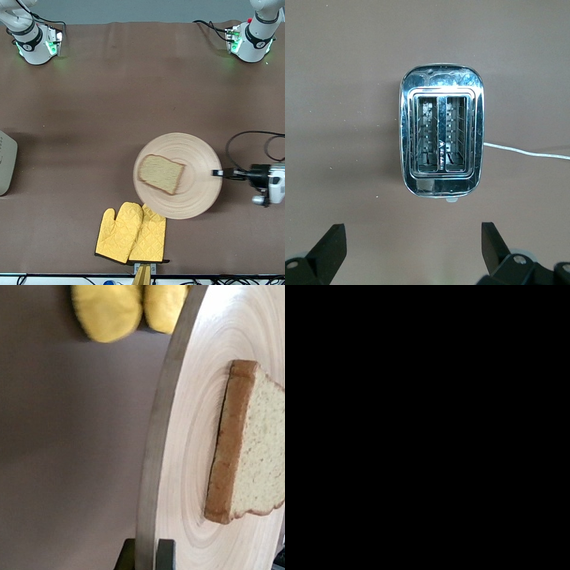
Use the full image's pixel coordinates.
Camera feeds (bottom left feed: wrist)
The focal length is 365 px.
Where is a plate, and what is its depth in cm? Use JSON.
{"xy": [243, 330], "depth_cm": 23.6}
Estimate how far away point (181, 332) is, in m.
0.144
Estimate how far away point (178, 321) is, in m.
0.149
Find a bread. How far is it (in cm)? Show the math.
Position in the image: (258, 441)
Edge pixels: (246, 514), (270, 378)
Size in the image = sqrt((270 - 246)^2 + (514 - 378)^2) = 138 px
Actual size: about 9.8 cm
Depth = focal length * actual size / size in the image = 365 * 9.8 / 138 = 25.9 cm
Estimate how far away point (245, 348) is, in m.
0.247
